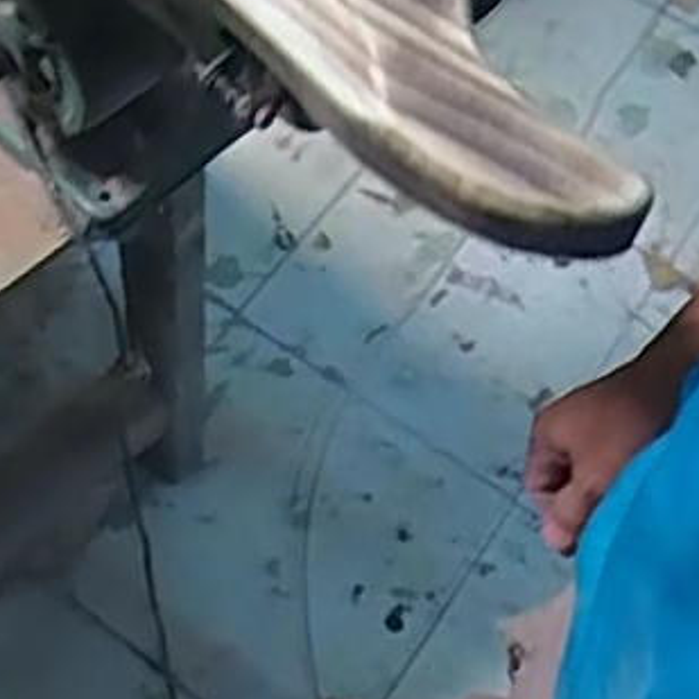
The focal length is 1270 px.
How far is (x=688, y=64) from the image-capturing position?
1.771 metres

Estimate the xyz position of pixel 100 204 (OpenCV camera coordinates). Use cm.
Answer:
(-15.5, -9.0, 77.9)

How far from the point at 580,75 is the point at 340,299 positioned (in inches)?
18.98

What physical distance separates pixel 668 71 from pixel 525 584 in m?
0.751

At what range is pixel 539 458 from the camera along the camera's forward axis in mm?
754

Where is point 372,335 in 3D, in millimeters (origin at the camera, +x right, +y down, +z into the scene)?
(26, -18, 1563)

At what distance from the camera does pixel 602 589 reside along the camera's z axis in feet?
1.574

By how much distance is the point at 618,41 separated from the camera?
1772 millimetres

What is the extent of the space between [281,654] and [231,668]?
0.056 meters

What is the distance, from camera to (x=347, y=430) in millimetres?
1506

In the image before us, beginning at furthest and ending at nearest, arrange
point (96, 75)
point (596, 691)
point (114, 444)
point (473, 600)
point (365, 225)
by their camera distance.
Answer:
point (365, 225) > point (473, 600) > point (114, 444) > point (96, 75) > point (596, 691)

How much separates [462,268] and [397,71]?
1.117 metres

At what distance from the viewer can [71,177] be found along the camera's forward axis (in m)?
0.770

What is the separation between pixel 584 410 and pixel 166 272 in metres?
0.494

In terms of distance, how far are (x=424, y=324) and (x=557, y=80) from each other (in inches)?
16.73

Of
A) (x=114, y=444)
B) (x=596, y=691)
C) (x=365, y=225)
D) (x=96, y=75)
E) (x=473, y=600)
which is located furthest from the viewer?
(x=365, y=225)

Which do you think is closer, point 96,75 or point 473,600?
point 96,75

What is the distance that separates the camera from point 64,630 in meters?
1.334

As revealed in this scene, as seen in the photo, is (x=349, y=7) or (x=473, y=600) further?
(x=473, y=600)

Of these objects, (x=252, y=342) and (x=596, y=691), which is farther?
(x=252, y=342)

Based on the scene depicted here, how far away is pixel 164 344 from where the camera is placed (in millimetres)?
1197

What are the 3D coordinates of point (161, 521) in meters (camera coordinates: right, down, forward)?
(-0.209, 0.191, 1.421)

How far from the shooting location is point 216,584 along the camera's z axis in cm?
140.5
